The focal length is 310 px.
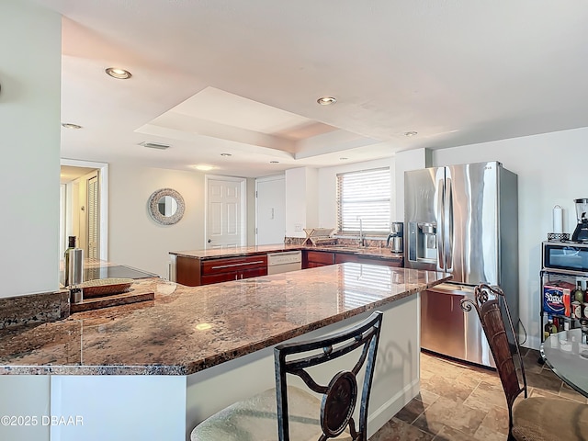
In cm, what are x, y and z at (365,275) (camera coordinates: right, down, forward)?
(52, 40, 228)

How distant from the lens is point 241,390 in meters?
1.22

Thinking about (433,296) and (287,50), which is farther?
(433,296)

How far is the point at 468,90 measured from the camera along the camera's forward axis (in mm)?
2047

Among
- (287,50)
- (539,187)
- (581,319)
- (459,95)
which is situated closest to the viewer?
(287,50)

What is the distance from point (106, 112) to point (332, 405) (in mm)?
2592

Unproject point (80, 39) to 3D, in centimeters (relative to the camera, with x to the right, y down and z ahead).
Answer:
(-101, -86, 147)

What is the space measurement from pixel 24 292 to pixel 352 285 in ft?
5.21

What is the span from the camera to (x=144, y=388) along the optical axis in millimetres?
1041

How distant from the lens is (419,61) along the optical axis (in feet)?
5.48

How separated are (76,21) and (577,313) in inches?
153

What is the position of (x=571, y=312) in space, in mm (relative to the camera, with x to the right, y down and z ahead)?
(2356, 783, 2639)

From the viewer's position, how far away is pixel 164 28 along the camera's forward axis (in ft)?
4.50

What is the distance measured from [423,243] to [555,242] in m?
1.09

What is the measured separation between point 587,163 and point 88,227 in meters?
6.66

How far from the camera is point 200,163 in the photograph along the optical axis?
15.4 ft

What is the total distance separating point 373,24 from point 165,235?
15.5 ft

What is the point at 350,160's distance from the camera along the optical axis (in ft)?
14.7

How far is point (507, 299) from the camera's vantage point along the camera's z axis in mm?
2947

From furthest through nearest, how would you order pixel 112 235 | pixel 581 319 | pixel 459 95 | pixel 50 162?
pixel 112 235 > pixel 581 319 > pixel 459 95 > pixel 50 162

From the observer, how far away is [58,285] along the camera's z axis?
1.28 metres

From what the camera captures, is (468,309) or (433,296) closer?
(468,309)
